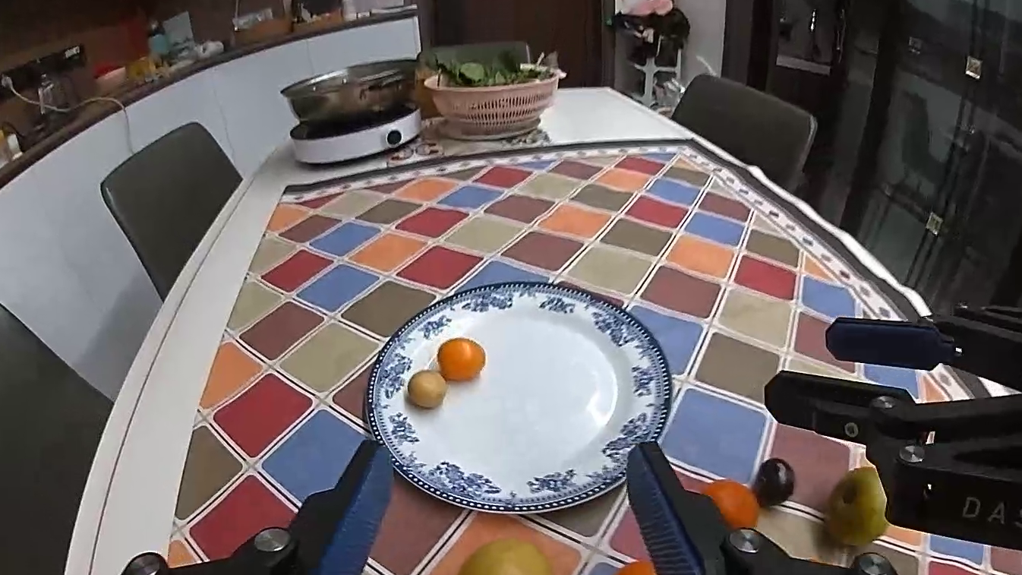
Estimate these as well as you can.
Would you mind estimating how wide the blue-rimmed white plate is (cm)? Around 21.4 centimetres.
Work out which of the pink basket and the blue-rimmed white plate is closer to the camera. The blue-rimmed white plate.
